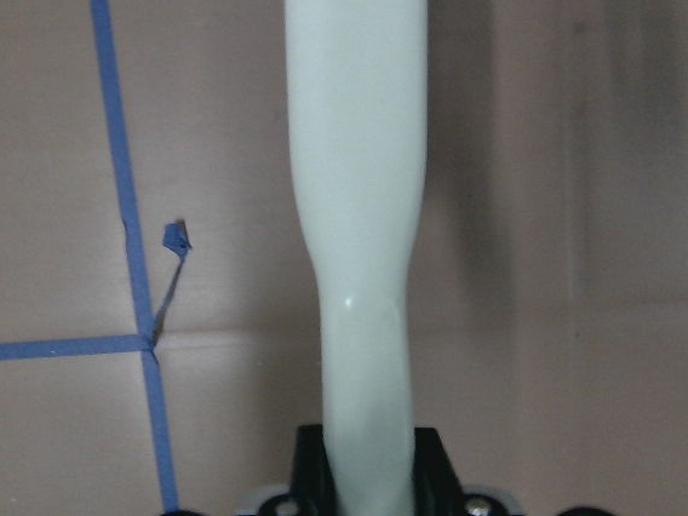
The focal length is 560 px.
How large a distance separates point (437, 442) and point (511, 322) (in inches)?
7.20

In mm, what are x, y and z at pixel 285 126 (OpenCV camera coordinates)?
(-32, -71, 302)

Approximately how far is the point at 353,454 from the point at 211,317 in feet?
0.656

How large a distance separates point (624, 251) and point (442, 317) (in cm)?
10.4

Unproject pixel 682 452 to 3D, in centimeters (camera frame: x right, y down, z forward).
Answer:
(19.3, 11.1, 32.3)

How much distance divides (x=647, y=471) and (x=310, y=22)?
1.048 ft

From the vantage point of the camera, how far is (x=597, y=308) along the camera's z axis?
0.312 metres

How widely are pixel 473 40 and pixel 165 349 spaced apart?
23.9cm

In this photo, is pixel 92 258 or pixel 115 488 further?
pixel 115 488

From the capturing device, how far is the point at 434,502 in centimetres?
12.4

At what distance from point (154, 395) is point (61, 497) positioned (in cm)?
9.1

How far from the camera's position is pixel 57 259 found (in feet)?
1.036

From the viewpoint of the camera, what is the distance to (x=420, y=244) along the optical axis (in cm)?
30.9

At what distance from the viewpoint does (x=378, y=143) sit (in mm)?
135

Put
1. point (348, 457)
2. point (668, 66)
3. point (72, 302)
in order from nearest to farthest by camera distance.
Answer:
point (348, 457) → point (668, 66) → point (72, 302)

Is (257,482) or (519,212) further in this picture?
(257,482)

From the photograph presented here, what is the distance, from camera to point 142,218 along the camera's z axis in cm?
31.1

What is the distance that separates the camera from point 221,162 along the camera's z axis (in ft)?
1.002

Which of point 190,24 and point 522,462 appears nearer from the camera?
point 190,24

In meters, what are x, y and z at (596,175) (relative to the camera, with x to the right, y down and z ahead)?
(0.134, -0.044, 0.302)

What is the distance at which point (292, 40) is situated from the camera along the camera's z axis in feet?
0.452

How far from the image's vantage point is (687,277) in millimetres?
308

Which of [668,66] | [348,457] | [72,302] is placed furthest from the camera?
[72,302]
